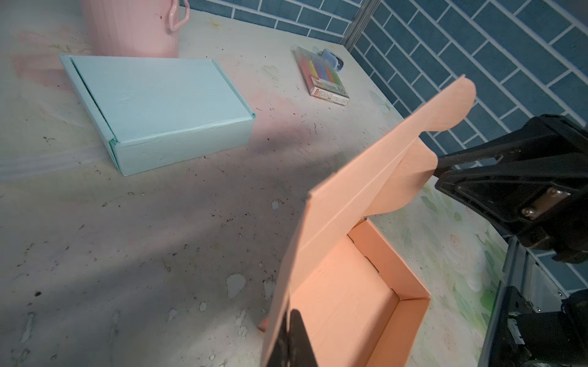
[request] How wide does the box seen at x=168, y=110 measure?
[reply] 15.6 centimetres
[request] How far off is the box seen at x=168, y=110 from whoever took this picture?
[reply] 20.9 centimetres
